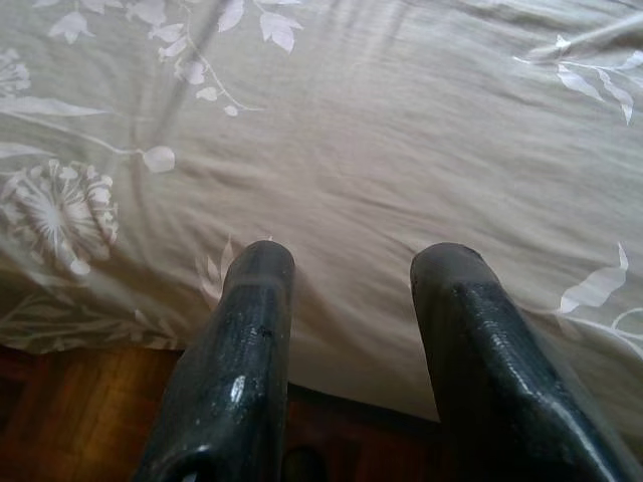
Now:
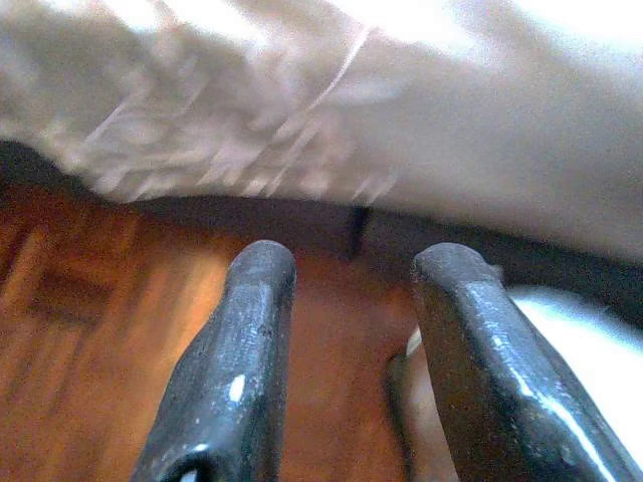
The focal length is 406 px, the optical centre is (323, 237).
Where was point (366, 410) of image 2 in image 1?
out of view
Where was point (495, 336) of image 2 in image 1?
on the gripper
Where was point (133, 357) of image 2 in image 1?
[45, 456]
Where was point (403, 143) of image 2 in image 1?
hidden
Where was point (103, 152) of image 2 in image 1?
[17, 327]
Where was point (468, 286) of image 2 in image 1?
on the gripper
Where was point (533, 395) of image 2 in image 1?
on the gripper
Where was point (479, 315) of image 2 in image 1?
on the gripper
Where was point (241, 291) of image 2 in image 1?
on the gripper
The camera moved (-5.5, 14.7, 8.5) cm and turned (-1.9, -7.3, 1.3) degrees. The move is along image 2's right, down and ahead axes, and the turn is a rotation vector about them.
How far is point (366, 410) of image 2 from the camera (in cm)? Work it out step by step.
Match in image 1: out of view, so can't triangulate
Estimated depth ~ 54.4 cm
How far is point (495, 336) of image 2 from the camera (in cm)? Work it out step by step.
Match in image 1: it moves with the camera, so can't triangulate
Estimated depth ~ 6.3 cm
